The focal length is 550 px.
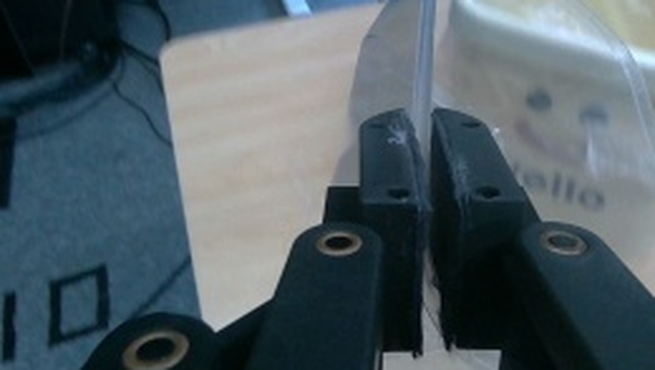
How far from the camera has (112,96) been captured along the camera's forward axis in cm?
146.2

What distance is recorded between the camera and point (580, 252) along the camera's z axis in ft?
0.23

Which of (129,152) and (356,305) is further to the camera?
(129,152)

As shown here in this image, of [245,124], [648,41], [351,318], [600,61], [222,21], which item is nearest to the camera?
[351,318]

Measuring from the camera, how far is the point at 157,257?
3.646ft

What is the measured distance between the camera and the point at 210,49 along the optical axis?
50.8cm

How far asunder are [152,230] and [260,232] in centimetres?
85.6

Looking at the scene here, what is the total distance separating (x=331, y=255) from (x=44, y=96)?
1550 millimetres

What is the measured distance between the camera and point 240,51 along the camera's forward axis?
0.50 meters

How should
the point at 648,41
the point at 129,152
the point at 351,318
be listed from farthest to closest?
the point at 129,152, the point at 648,41, the point at 351,318

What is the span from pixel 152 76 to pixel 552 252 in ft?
5.11

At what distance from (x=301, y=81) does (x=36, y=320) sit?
2.718ft

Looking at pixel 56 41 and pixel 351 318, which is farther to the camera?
pixel 56 41

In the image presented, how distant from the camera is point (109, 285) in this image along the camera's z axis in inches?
42.46

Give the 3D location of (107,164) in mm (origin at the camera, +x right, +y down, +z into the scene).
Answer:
(-503, -49, 1292)

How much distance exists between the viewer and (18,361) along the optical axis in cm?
99.3

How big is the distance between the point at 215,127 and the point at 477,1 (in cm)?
23.6

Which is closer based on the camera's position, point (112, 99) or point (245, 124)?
point (245, 124)

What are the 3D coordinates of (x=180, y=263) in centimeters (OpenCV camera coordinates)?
(-28.4, 14.9, 110.2)

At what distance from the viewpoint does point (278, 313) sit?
63 millimetres

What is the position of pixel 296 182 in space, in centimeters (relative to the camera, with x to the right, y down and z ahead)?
(-2.2, -0.2, 39.0)

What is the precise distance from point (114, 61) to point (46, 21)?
10.39 inches

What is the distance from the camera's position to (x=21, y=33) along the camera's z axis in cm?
128.9
